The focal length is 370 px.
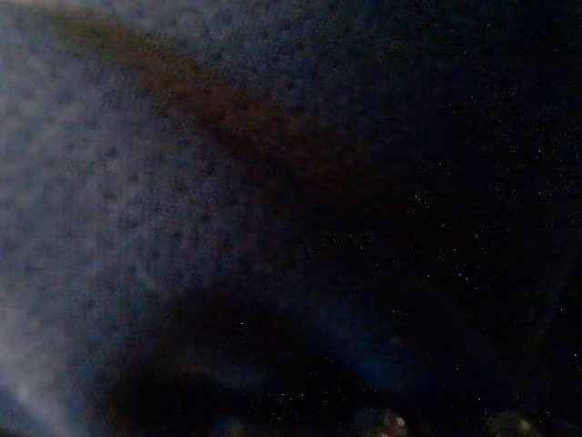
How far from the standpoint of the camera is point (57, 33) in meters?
0.064

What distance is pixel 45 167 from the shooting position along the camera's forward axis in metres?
0.061

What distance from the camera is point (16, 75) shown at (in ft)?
0.199

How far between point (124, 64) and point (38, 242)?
0.034 meters

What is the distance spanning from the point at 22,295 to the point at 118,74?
4.1 cm

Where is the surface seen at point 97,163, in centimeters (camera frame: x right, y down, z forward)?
(-3.3, -0.9, 6.3)

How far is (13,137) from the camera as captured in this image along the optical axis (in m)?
0.060

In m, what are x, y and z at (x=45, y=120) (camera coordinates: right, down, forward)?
(-0.041, -0.016, 0.062)

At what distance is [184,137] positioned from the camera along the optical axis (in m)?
0.066

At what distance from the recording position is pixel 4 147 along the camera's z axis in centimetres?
6.0

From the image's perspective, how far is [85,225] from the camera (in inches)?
2.43

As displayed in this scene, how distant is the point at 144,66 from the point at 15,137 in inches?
0.96

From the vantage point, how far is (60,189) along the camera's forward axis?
61 mm

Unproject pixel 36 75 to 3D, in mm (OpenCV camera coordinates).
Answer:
(-43, -23, 62)

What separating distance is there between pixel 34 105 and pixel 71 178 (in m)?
0.014

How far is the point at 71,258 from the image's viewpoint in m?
0.061
